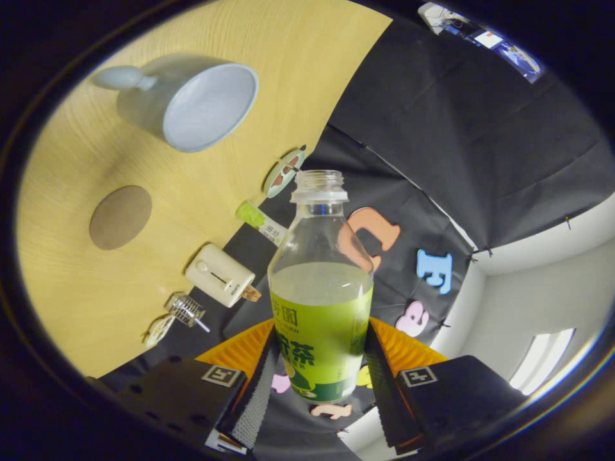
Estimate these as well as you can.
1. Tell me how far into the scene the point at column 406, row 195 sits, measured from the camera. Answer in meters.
1.03 meters
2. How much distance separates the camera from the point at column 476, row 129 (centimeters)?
60 centimeters
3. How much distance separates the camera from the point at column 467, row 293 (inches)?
50 inches
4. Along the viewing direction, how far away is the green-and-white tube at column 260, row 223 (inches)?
23 inches
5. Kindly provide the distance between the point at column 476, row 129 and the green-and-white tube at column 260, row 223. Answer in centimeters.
107 centimeters
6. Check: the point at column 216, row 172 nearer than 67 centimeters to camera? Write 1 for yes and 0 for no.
1
